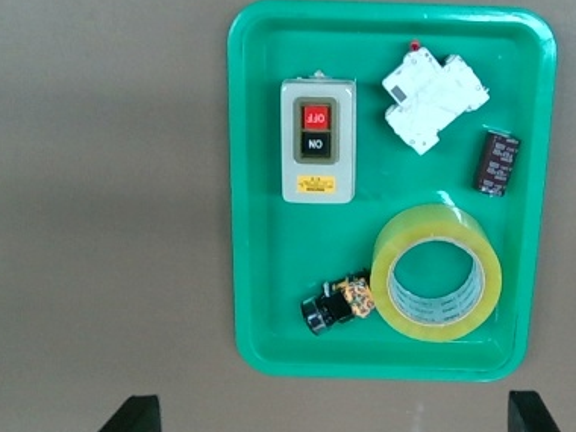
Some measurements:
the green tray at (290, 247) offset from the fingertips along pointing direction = 37.2 cm
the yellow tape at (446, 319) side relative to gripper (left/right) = right
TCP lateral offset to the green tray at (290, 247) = left by 6.7 cm
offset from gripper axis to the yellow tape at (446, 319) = right by 7.2 cm, down by 8.8 cm
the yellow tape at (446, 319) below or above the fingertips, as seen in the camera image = above
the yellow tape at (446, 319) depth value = 51.3 cm
